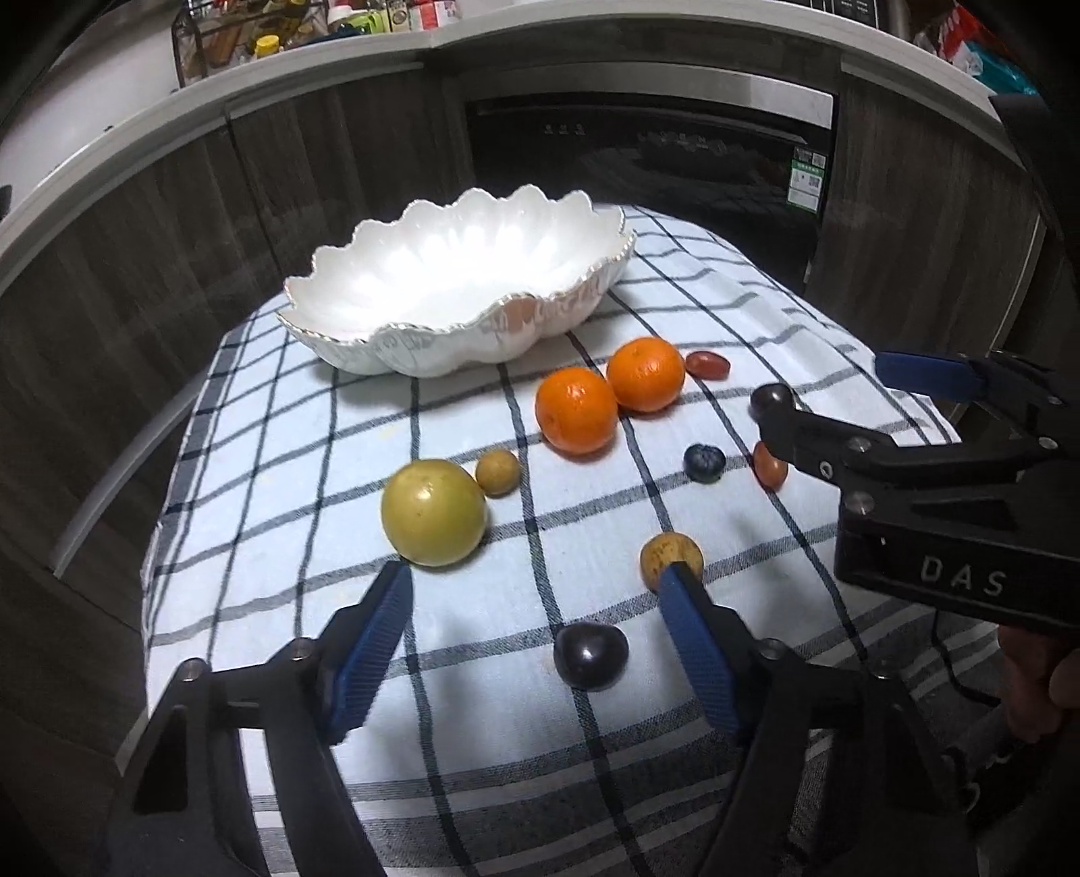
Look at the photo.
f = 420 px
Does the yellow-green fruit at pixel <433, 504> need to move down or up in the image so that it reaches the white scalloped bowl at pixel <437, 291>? Up.
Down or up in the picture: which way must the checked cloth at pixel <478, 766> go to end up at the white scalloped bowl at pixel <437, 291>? Up.
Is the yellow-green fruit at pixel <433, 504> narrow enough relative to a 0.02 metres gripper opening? No.
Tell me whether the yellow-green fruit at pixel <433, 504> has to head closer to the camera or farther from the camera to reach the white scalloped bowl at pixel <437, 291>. Farther.
